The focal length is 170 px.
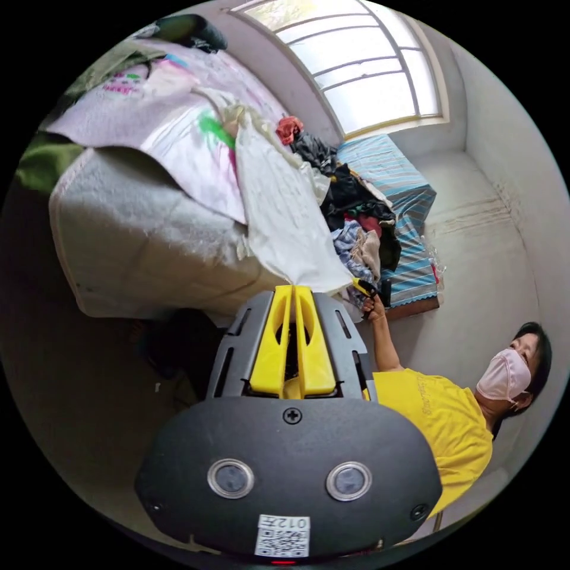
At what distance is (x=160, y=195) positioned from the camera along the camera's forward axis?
6.10 inches

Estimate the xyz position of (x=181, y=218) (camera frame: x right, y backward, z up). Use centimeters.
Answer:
(-14.2, -18.6, 9.6)

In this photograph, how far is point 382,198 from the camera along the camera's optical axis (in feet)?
4.006

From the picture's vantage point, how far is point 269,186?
0.424m

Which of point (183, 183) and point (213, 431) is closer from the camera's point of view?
point (213, 431)

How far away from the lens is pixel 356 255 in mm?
966

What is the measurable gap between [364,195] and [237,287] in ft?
4.764

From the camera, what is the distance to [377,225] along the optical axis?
119.1 centimetres

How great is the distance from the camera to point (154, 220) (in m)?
0.154

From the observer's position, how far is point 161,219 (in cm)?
16.2

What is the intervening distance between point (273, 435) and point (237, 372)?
1.27 inches

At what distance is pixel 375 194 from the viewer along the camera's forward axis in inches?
48.09

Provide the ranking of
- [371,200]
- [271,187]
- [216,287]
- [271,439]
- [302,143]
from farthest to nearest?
1. [371,200]
2. [302,143]
3. [271,187]
4. [216,287]
5. [271,439]

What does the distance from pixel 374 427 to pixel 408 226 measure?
1.932 m

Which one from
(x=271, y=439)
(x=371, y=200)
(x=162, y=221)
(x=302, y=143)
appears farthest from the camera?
(x=371, y=200)

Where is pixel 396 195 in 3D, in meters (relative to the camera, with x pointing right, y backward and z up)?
(1.196, -1.436, 1.046)

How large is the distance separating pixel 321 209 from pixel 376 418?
3.732 feet

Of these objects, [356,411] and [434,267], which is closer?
[356,411]

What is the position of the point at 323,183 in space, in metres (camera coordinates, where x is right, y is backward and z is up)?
(0.228, -0.918, 0.675)

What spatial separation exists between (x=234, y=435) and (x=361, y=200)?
1.598m

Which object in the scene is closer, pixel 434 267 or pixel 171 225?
pixel 171 225

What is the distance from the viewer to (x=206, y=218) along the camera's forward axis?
22.1 cm

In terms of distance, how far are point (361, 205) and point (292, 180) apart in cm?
90.8
